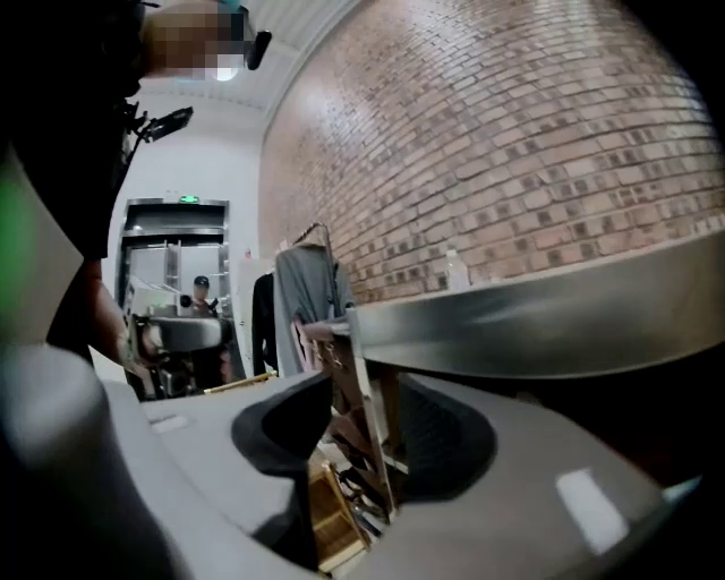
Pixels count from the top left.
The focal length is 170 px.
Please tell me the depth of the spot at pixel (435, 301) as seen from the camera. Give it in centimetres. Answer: ~15.8 cm.
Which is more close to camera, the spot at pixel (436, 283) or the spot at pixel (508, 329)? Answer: The spot at pixel (508, 329).
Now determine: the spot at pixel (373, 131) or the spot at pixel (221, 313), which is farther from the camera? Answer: The spot at pixel (221, 313).
